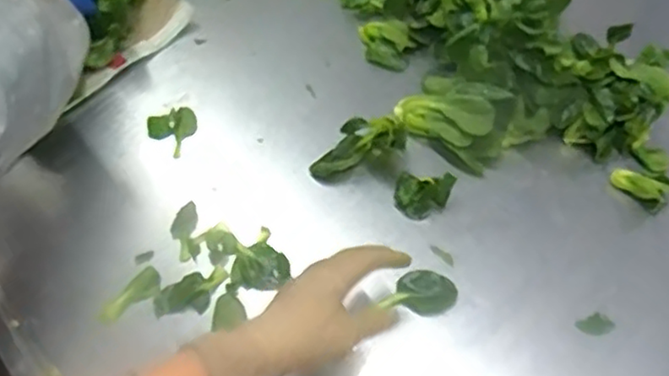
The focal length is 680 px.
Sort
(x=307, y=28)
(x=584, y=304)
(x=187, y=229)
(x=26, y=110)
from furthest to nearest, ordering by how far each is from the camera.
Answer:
(x=307, y=28) → (x=187, y=229) → (x=584, y=304) → (x=26, y=110)

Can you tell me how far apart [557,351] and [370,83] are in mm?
388

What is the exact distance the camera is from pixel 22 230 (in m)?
0.723

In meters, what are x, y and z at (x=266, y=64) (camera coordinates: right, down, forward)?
(-0.086, -0.156, 0.853)

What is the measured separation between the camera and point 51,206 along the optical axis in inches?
29.43

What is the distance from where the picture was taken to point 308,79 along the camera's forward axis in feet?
2.719

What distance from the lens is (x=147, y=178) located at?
746 millimetres

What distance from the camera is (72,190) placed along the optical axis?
2.466ft

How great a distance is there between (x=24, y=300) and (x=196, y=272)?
0.568 feet

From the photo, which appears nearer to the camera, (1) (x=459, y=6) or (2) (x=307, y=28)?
(1) (x=459, y=6)

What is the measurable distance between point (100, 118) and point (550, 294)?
54.4 centimetres

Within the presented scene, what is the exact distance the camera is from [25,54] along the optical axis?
0.598 metres

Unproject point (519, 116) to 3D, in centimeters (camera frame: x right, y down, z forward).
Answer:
(20.0, -7.7, 73.1)

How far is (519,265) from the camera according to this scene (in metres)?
0.659

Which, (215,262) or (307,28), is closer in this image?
(215,262)

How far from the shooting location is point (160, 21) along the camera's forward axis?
0.893 metres

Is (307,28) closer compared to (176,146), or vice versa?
(176,146)

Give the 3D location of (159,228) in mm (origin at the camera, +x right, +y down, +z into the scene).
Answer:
(-181, 41, 698)

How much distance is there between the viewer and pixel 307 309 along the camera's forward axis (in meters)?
0.493

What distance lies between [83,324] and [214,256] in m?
0.136

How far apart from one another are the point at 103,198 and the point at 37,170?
0.334ft

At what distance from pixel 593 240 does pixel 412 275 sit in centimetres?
18.7

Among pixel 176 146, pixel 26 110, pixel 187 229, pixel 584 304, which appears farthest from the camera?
pixel 176 146
